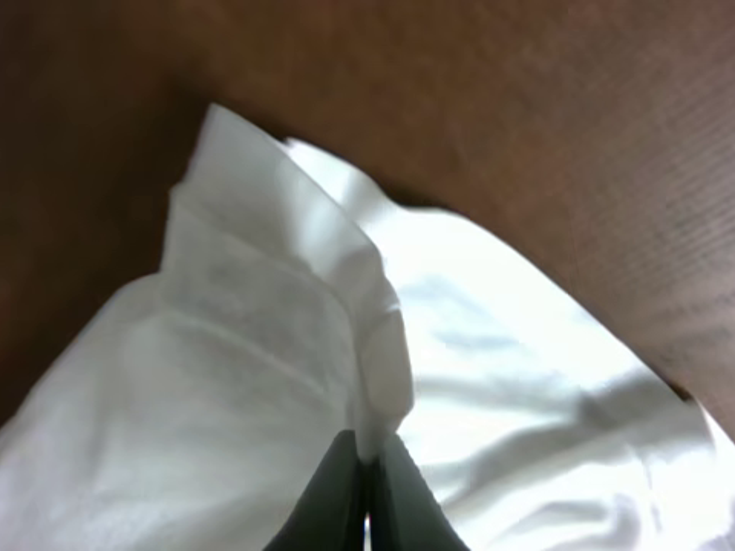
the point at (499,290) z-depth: 14.4 cm.
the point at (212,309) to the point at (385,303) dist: 5.6 cm.
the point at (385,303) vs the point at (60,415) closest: The point at (385,303).
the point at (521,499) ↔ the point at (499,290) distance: 7.2 cm.
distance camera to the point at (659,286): 14.3 cm.
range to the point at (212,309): 15.8 cm.
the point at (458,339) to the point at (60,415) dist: 15.0 cm.
